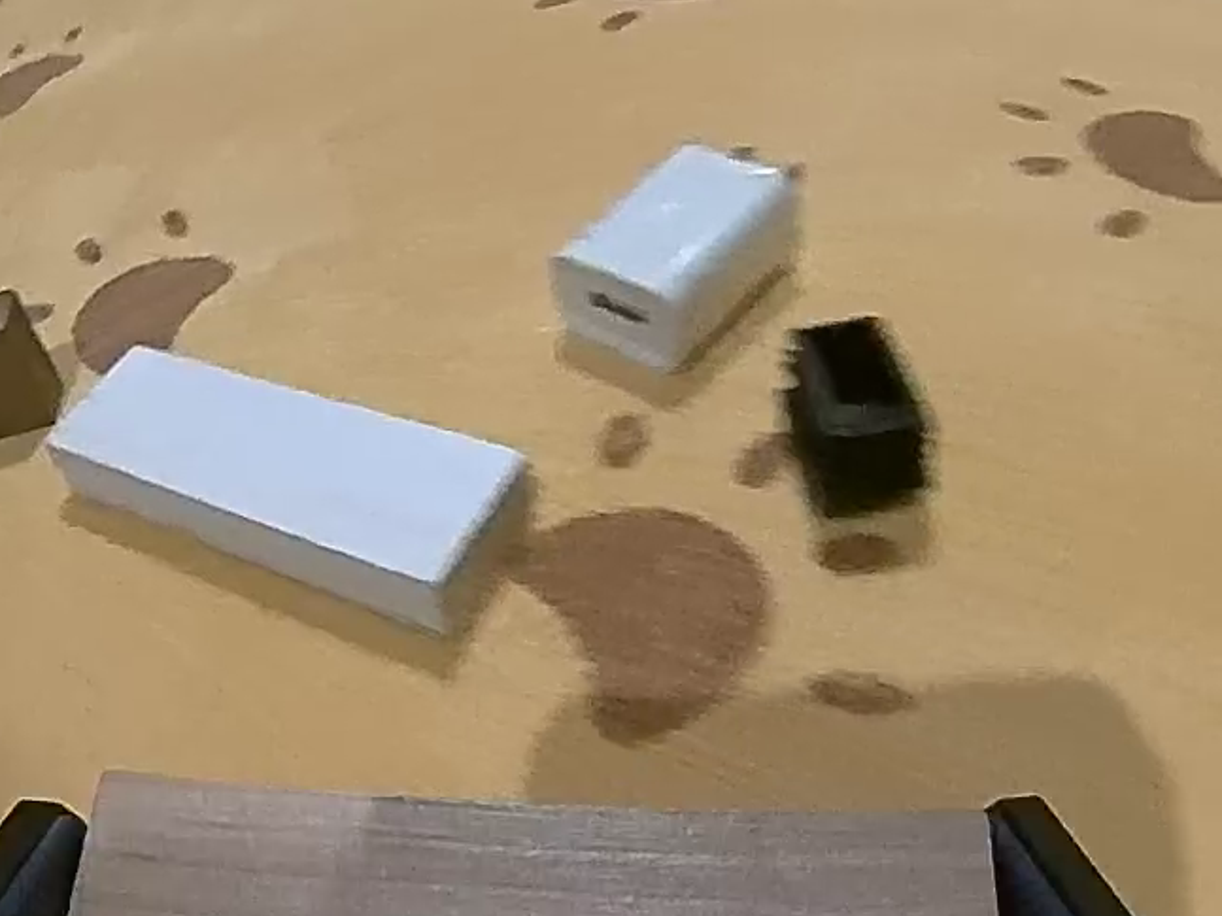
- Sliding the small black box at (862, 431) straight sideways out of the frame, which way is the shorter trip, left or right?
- Right
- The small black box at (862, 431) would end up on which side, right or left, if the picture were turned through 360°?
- Right
